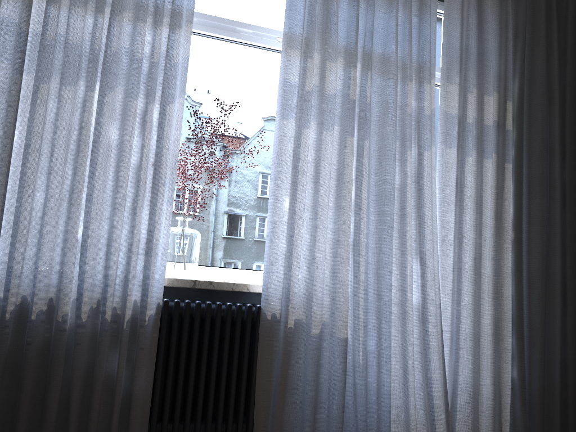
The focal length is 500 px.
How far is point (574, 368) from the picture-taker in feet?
8.76

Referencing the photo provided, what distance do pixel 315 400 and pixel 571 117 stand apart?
2.14m

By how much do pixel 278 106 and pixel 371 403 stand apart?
4.81 ft

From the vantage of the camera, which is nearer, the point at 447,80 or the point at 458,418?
the point at 458,418

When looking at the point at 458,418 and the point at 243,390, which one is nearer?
the point at 243,390

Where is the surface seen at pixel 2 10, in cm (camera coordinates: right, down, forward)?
(-119, -89, 208)

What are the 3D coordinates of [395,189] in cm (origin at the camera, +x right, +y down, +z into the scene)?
(53, -17, 248)

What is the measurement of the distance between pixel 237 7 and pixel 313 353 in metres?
1.91

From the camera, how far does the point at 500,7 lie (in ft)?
9.25

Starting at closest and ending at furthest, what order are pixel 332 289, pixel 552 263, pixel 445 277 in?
pixel 332 289, pixel 445 277, pixel 552 263

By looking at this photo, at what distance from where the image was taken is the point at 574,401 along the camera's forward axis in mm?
2648

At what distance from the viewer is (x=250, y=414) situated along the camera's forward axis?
2.20m

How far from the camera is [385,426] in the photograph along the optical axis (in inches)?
89.8

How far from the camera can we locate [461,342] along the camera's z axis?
248 centimetres

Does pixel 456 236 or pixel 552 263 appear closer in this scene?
pixel 456 236

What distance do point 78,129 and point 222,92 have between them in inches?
33.9

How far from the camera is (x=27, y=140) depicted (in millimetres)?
1984

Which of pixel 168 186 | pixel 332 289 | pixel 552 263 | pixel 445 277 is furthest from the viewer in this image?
pixel 552 263

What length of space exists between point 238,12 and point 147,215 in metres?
1.34

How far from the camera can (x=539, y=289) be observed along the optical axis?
2.66 m

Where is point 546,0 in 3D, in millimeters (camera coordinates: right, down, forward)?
(1490, -1286, 2875)

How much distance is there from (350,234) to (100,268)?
1139 millimetres

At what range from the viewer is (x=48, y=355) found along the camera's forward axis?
1972 millimetres
